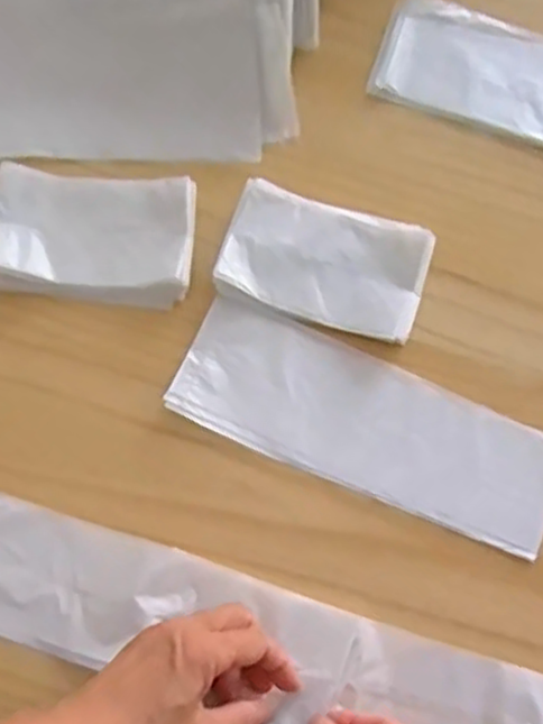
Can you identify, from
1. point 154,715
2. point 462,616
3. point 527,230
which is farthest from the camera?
point 527,230

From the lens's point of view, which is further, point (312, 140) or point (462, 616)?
point (312, 140)

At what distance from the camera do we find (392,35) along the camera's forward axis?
613 mm

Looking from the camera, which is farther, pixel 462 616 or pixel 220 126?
pixel 220 126

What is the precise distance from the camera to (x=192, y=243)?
55.4 cm

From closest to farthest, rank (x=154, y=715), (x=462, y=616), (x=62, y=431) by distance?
1. (x=154, y=715)
2. (x=462, y=616)
3. (x=62, y=431)

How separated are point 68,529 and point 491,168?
0.374 metres

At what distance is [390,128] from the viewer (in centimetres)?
60.0

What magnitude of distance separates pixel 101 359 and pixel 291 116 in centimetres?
21.1

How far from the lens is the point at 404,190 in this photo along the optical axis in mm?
588

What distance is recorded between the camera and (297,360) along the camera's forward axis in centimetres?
53.8

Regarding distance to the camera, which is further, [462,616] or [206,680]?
[462,616]

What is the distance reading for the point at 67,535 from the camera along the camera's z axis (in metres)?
0.500

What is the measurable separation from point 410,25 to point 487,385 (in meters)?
0.267

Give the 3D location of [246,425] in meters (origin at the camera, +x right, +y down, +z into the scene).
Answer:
(-0.016, 0.041, 0.526)

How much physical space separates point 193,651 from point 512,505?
21.7 centimetres

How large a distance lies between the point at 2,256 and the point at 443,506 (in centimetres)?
31.6

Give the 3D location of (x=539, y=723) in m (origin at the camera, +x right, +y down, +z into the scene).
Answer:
(0.154, 0.207, 0.449)

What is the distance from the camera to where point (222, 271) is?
544 mm

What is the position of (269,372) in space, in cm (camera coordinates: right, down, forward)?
(-0.1, 0.7, 53.7)

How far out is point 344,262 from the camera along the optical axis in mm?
552

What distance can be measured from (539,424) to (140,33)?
365 millimetres

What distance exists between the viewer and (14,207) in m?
0.565
